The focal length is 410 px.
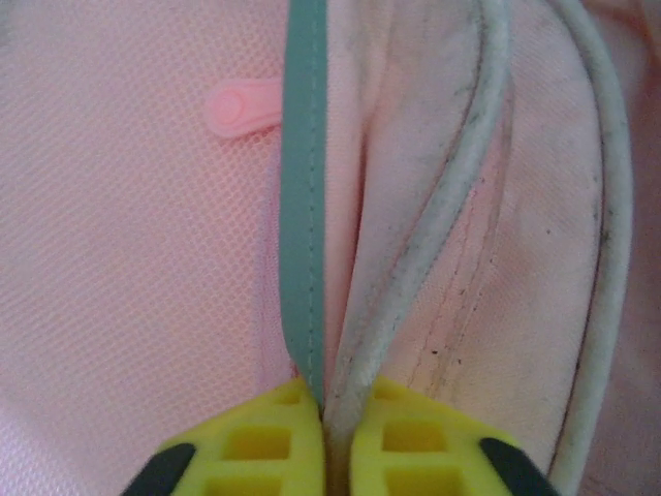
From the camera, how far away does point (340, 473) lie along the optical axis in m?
0.073

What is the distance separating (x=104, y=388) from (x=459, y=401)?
95 millimetres

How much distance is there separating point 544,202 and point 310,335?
7.3cm

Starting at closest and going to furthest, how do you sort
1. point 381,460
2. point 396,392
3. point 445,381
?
point 381,460 → point 396,392 → point 445,381

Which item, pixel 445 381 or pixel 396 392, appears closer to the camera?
pixel 396 392

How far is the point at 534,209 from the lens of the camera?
10.9 centimetres

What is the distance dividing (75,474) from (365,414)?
9.1 centimetres

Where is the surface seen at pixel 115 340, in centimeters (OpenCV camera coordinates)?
(-5.9, 2.6, 11.1)

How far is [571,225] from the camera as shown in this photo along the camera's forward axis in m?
0.108

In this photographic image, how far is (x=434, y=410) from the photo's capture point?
0.243 ft

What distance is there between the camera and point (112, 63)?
11.3 centimetres

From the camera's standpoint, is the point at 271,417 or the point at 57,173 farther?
the point at 57,173

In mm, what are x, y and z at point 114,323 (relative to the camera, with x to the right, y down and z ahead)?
(-60, 22, 111)

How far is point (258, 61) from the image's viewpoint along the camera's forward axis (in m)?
0.112

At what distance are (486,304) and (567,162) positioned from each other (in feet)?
0.148

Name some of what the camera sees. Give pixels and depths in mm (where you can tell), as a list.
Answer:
- soiled white piping cord (454,207)
- backpack (125,259): 111 mm
- teal trim strip (302,207)

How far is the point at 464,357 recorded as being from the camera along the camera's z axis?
0.343 ft

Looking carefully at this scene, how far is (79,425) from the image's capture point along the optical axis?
11.1cm
